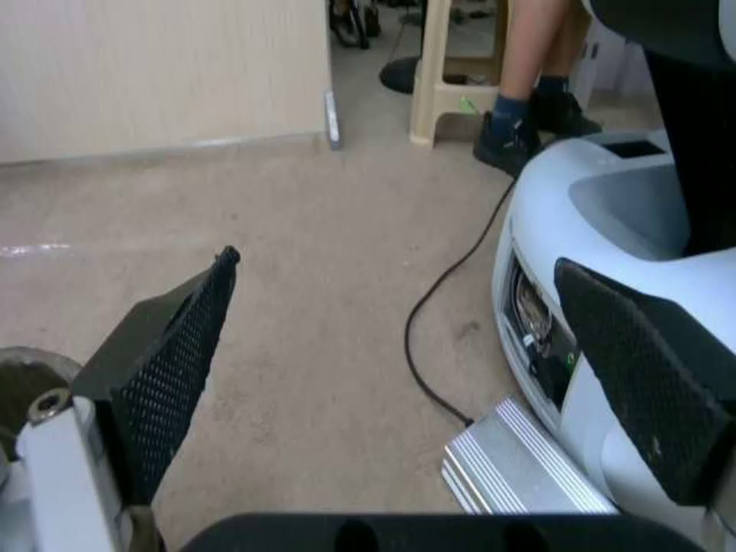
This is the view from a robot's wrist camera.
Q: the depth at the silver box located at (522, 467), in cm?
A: approx. 45.9 centimetres
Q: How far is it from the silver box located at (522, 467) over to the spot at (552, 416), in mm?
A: approx. 74 millimetres
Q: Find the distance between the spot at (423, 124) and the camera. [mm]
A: approx. 1231 millimetres
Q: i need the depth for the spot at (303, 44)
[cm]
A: approx. 119.5 centimetres
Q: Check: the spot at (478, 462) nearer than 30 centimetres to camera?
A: no
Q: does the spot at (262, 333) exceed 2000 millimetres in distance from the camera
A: no
